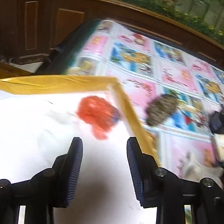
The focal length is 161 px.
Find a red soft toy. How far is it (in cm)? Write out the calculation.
Pixel: (97, 114)
Opposite edges: (78, 104), (113, 127)
Apparent size = sqrt((113 - 78)^2 + (127 - 104)^2) = 42 px
True size ≈ 6.4 cm
Depth = focal length * true size / apparent size = 161 * 6.4 / 42 = 24.5 cm
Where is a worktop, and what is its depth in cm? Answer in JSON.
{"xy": [173, 72], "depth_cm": 46.4}
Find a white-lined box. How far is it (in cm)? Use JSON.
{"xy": [42, 85], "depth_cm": 24.2}
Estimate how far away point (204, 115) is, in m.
0.36
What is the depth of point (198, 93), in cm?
42.0
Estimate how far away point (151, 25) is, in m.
1.17
